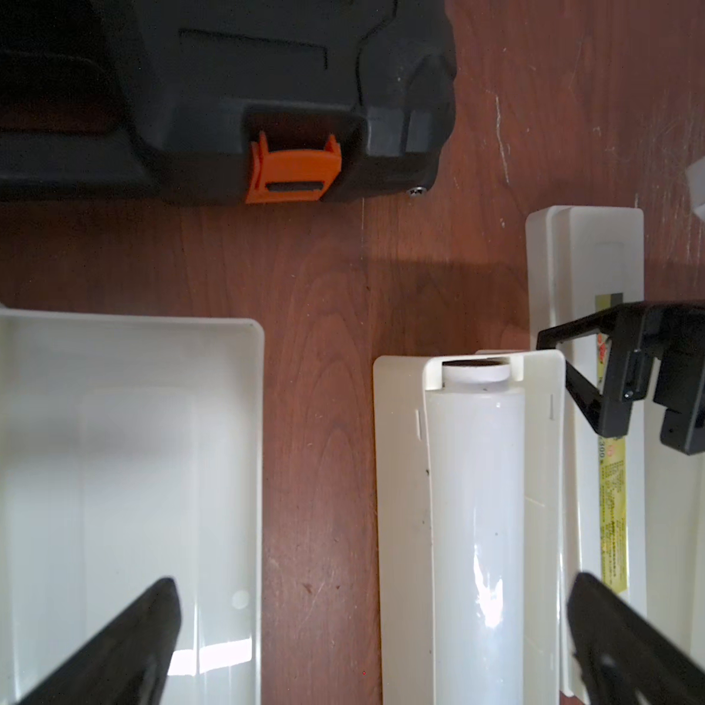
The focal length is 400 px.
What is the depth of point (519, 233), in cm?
27.7
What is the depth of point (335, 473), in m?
0.232
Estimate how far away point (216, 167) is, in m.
0.142
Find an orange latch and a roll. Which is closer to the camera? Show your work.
Orange latch: pixel (296, 168), depth ≈ 15.5 cm
Roll: pixel (476, 518), depth ≈ 19.3 cm
Depths: 15.5 < 19.3
Closer to the camera: orange latch
